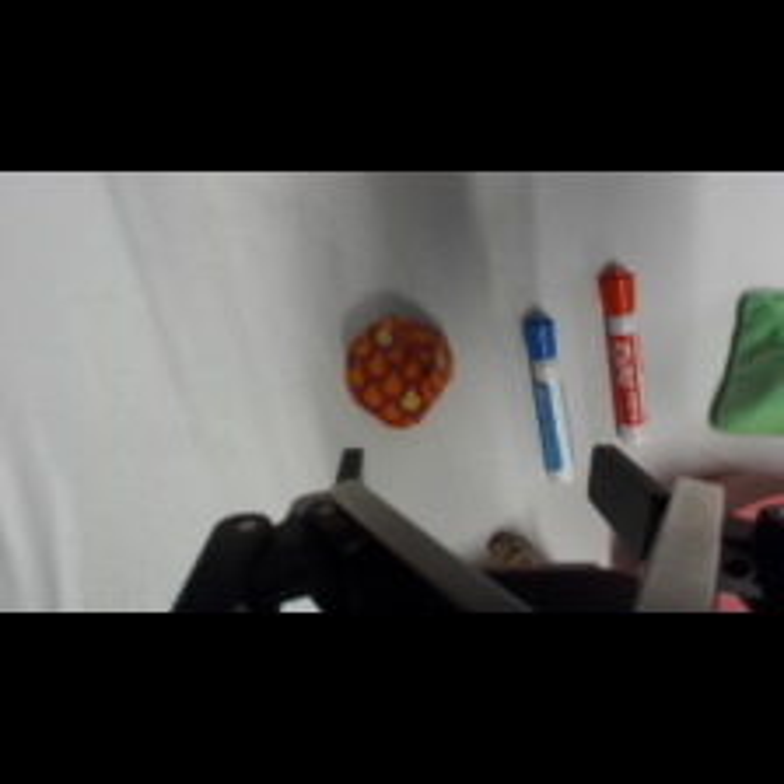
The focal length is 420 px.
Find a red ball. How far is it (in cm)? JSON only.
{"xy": [400, 369], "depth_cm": 24.6}
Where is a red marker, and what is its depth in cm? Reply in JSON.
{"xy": [621, 348], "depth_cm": 27.8}
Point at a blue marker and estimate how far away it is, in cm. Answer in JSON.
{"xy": [547, 393], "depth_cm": 28.8}
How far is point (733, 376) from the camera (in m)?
0.285
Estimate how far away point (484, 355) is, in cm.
29.4
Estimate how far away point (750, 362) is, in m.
0.274
